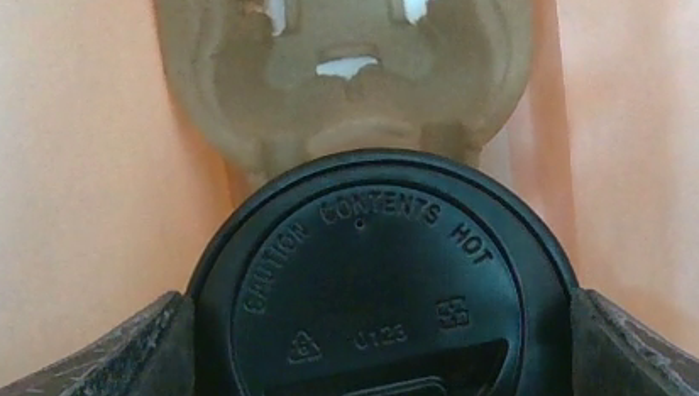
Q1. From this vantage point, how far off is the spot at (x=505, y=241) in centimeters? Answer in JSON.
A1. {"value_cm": 13.6}

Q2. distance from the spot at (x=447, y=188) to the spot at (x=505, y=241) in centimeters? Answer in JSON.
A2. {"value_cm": 1.5}

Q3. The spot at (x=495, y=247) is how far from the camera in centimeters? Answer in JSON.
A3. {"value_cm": 13.7}

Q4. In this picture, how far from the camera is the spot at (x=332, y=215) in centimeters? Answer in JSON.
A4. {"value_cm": 13.6}

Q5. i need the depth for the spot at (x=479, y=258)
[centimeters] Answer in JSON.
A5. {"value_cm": 13.6}

